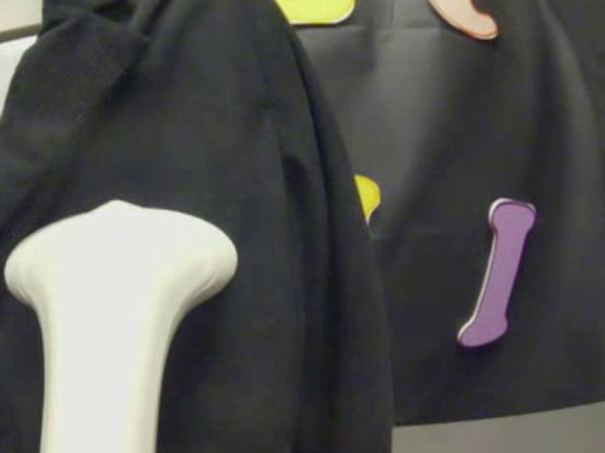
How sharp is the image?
It is somewhat soft and grainy, though the main shapes are still easy to make out.
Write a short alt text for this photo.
A white bone-shaped object in front of dark fabric, with colourful flat shapes on a black sheet behind.
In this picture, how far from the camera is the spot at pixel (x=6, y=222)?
22.4 cm
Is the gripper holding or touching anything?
No gripper fingers can be clearly made out, so it isn't possible to tell whether anything is being held or touched.
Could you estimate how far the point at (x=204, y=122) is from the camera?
26.8 cm
